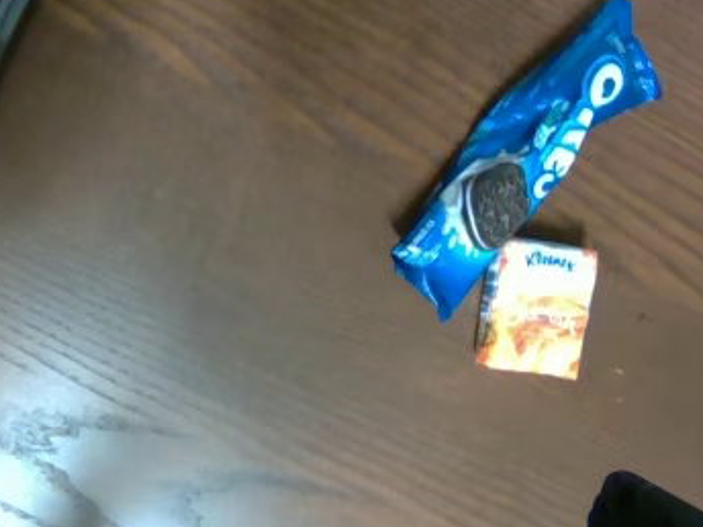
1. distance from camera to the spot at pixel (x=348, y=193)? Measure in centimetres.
Around 37.5 cm.
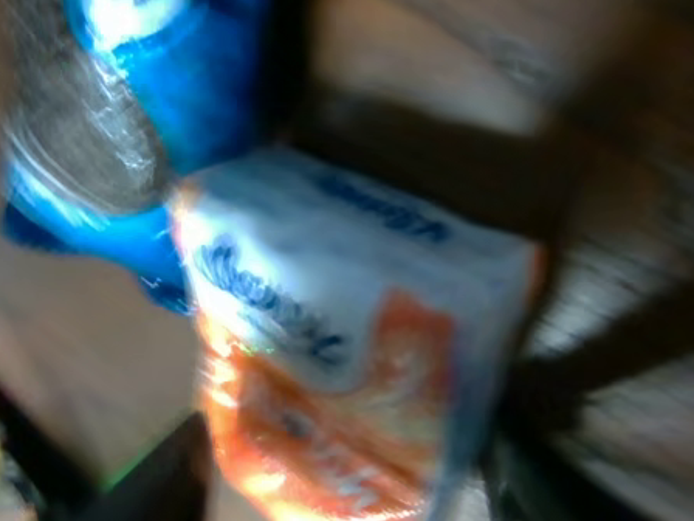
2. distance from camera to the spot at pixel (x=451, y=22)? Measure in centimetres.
Around 6.8 cm.
